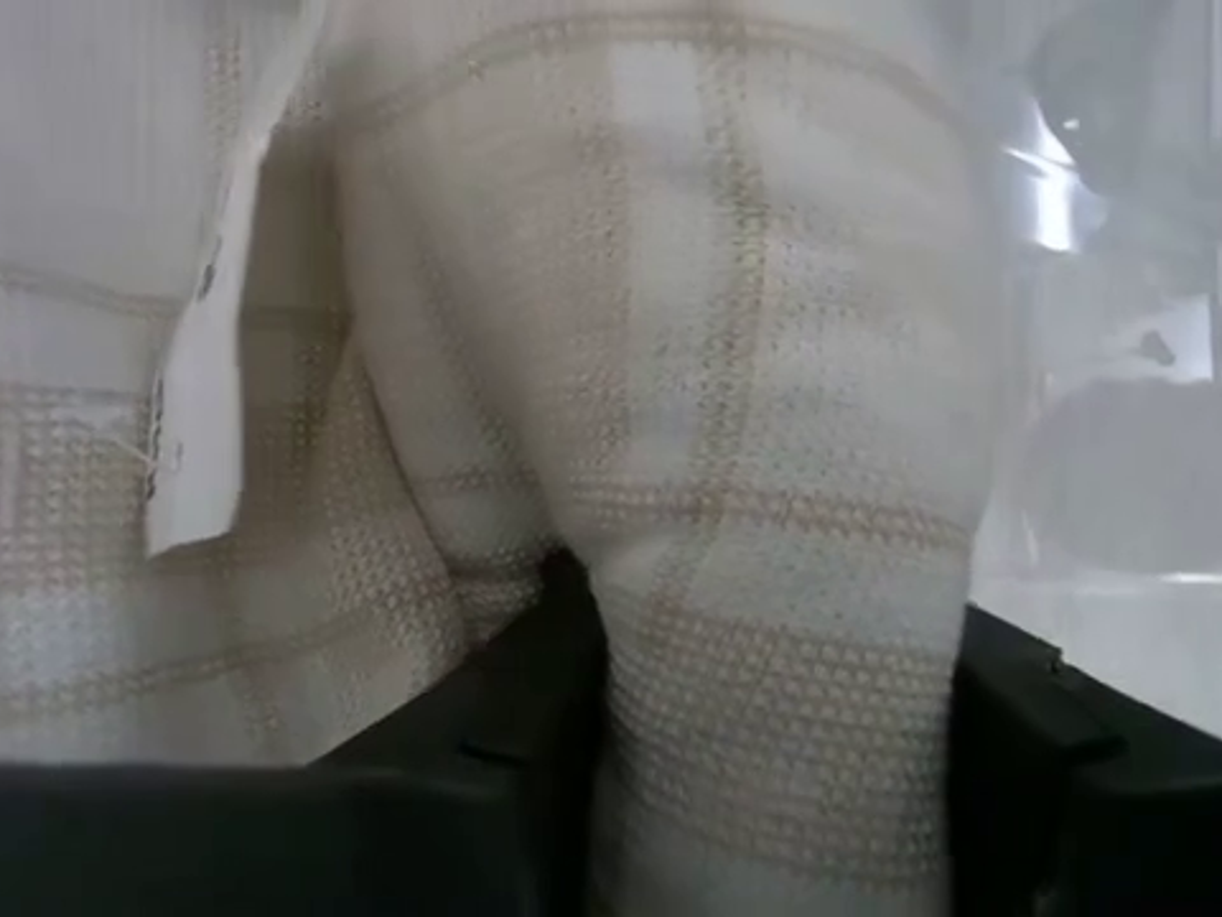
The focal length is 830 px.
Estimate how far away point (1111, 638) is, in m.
0.152
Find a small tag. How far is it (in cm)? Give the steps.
Position in the image: (197, 419)
Edge pixels: (178, 543), (260, 87)
Size in the image = √((260 - 178)² + (543 - 87)²) = 463 px
Actual size ≈ 5.5 cm
Depth = focal length × actual size / size in the image = 830 × 5.5 / 463 = 9.9 cm
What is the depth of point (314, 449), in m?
0.100
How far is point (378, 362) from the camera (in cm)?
9.8
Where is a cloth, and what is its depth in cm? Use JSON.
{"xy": [619, 317], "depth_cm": 7.7}
